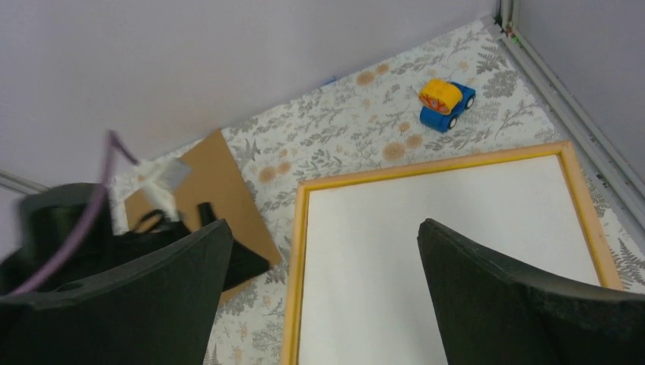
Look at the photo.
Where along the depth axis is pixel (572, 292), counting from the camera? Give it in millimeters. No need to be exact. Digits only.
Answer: 66
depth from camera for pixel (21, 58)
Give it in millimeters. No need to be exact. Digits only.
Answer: 575
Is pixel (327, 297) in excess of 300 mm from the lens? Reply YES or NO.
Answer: YES
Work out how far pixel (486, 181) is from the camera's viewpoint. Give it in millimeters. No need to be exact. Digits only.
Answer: 506
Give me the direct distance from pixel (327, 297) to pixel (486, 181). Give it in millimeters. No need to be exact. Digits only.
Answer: 307
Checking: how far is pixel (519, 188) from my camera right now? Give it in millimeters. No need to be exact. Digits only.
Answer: 482
